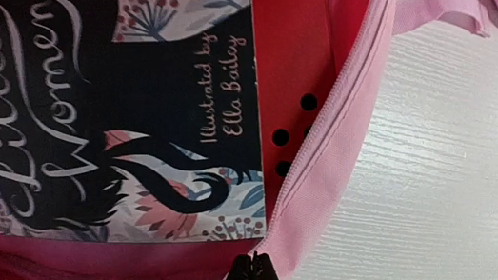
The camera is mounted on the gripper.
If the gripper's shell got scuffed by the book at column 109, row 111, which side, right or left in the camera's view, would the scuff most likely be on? left
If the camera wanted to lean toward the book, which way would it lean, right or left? left
